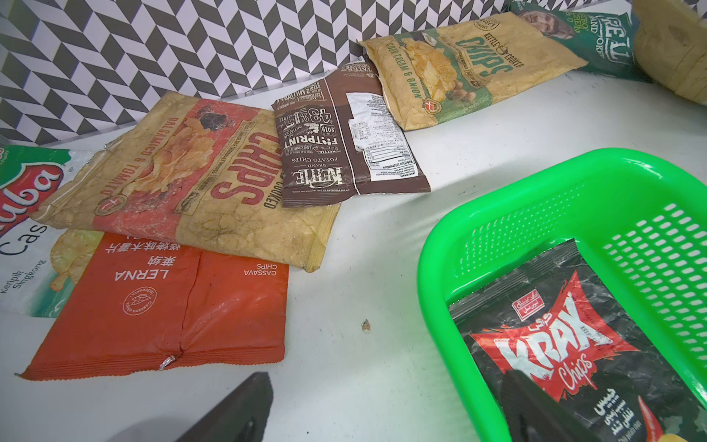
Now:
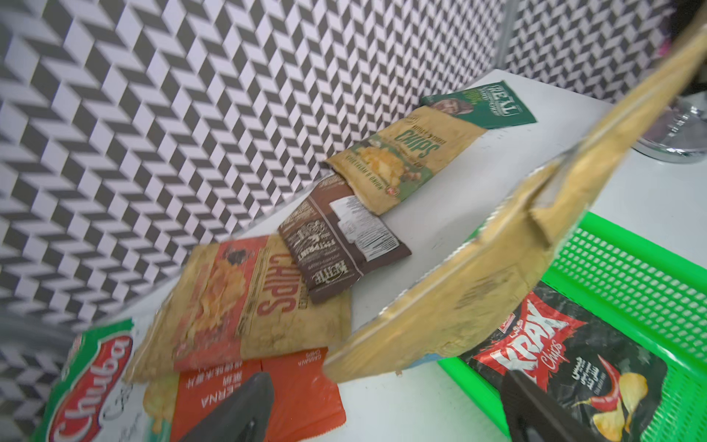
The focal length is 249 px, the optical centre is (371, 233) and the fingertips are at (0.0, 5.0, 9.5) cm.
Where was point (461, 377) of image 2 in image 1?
[452, 353]
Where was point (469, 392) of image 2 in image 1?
[457, 377]
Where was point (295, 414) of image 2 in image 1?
[222, 330]
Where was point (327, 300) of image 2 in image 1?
[304, 208]
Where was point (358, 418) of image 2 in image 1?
[301, 363]
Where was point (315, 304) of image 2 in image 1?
[286, 208]
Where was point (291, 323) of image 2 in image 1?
[247, 220]
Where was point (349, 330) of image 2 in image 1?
[321, 255]
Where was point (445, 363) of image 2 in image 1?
[438, 327]
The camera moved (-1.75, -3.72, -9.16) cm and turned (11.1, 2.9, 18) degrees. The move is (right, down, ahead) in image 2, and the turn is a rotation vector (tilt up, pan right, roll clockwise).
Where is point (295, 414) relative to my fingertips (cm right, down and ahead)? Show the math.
Same point in image 1: (222, 330)
Lens distortion: small
Corrected for the turn = (222, 330) rotated by (-11.1, -2.9, -18) degrees = (236, 447)
Shift in x = 236 - 295 = -59 px
Pixels from centre = 236 - 371 = -135 px
Depth = (focal length × move right - pixels from centre × move ahead) / shift = (249 × (-1.75) - (-135) × (-9.16)) / (-59) = (-435.75 - 1236.6) / (-59) = -1672.35 / (-59) = 28.3 cm
Right of the camera ≈ -8.8 cm
Down from the camera ≈ 19.4 cm
Offset = (right, down, depth) - fingertips = (-8.8, 19.4, 28.3) - (0.0, 5.0, 9.5) = (-8.8, 14.4, 18.8) cm
Would closing now pinch that exact spot? no
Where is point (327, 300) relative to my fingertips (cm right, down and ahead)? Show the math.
Same point in image 1: (304, 208)
Lens distortion: small
Corrected for the turn = (304, 208) rotated by (-11.1, -2.9, -18) degrees = (293, 280)
Shift in x = 293 - 327 = -34 px
Pixels from centre = 293 - 371 = -78 px
Depth = (focal length × move right - pixels from centre × move ahead) / shift = (249 × (-1.75) - (-78) × (-9.16)) / (-34) = (-435.75 - 714.48) / (-34) = -1150.23 / (-34) = 33.8 cm
Right of the camera ≈ -6.1 cm
Down from the camera ≈ 8.5 cm
Offset = (right, down, depth) - fingertips = (-6.1, 8.5, 33.8) - (0.0, 5.0, 9.5) = (-6.1, 3.5, 24.3) cm
Would closing now pinch that exact spot? no
